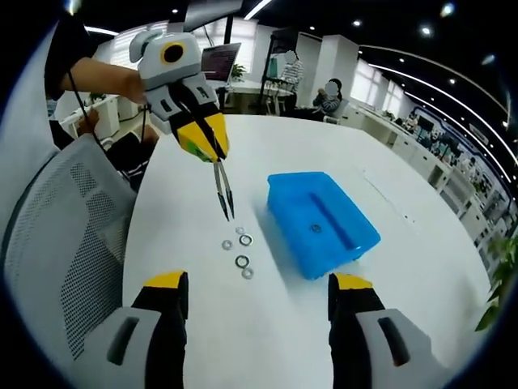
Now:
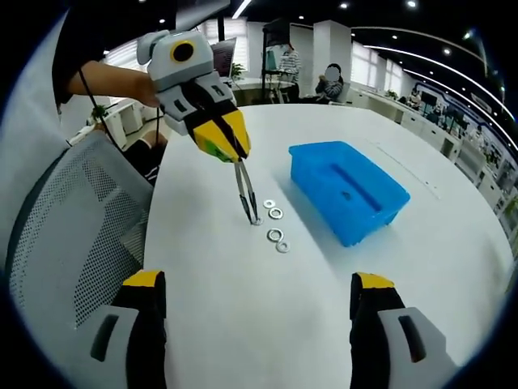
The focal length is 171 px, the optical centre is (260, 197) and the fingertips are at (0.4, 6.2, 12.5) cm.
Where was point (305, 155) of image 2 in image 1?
[283, 185]
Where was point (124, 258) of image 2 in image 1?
[106, 260]
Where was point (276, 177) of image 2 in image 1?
[253, 202]
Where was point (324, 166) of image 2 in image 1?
[300, 196]
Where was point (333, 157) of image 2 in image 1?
[311, 187]
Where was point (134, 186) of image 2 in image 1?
[118, 193]
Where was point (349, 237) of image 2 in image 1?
[312, 271]
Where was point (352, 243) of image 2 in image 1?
[314, 277]
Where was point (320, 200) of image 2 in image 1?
[290, 232]
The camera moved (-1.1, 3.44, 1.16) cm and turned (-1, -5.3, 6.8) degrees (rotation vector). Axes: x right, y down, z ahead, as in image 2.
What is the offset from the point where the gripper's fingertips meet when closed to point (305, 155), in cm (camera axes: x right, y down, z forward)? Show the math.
Same point in image 1: (283, 185)
Lens distortion: small
Without the rotation = (283, 185) rotated by (1, 5.3, -6.8) degrees = (298, 178)
Parallax in y = 178 - 155 = 23 px
Pixels from centre = 178 - 197 = -19 px
Depth = (focal length · move down - pixels from centre · move ahead) / parallax = (171 · 3.44 - (-19) · 1.16) / 23 = (588.24 - (-22.04)) / 23 = 610.28 / 23 = 26.5 cm
Right of the camera ≈ 7.3 cm
Down from the camera ≈ -6.9 cm
Offset = (right, down, depth) - fingertips = (7.3, -6.9, 26.5) - (0.4, 6.2, 12.5) = (6.9, -13.1, 14.0) cm
Between the fingers? no
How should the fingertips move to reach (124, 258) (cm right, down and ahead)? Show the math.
Same point in image 1: (106, 260)
Lens distortion: too large to triangulate
Estimated depth ≈ 17.0 cm
Right of the camera ≈ -18.9 cm
Down from the camera ≈ 8.4 cm
Offset = (right, down, depth) - fingertips = (-18.9, 8.4, 17.0) - (0.4, 6.2, 12.5) = (-19.3, 2.2, 4.5) cm
Between the fingers? no
